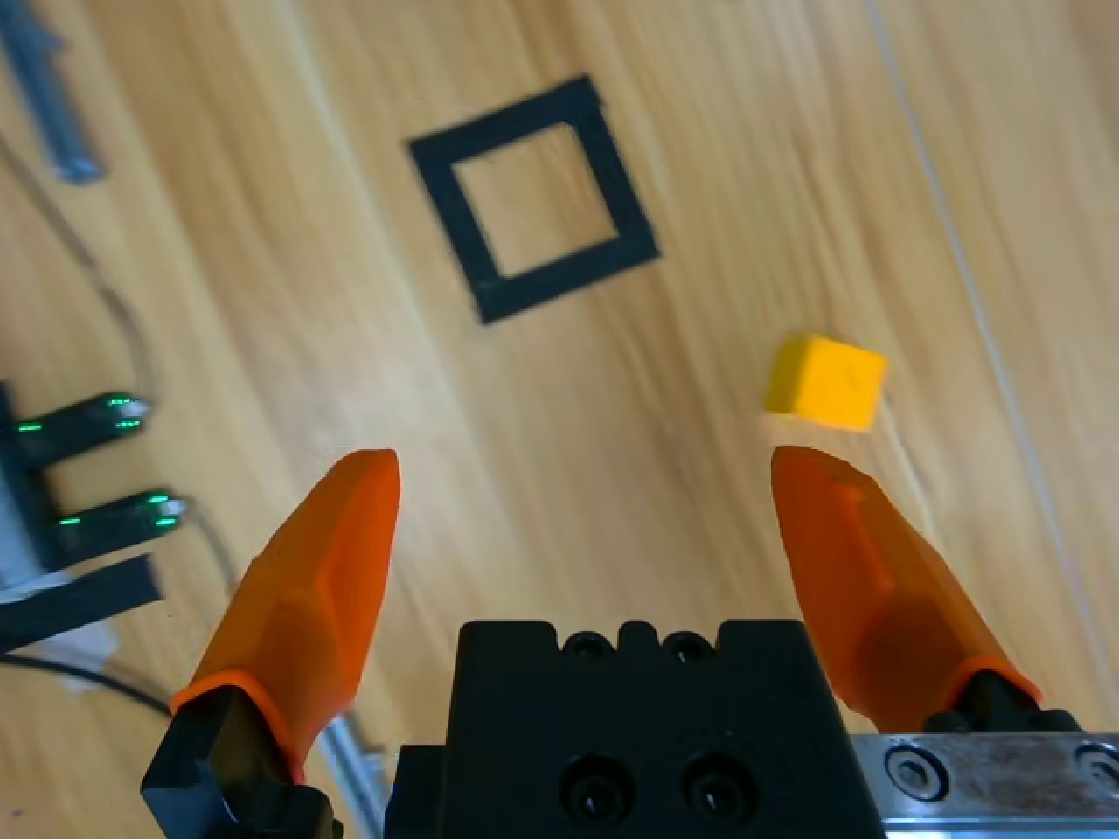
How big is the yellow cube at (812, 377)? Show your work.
Actual size ≈ 5.2 cm
Edges: (775, 368), (879, 395)
Size in pixels = √((879 - 775)² + (395 - 368)²) = 107 px
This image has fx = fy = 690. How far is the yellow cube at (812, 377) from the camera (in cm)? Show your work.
Depth = focal length · actual size / size in pixels = 690 · 5.2 / 107 = 33.5 cm
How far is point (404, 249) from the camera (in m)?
0.350
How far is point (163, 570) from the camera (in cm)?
34.9
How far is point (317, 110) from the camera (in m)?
0.342
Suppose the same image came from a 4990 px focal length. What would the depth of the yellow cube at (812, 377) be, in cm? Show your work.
Depth = focal length · actual size / size in pixels = 4990 · 5.2 / 107 = 242.5 cm
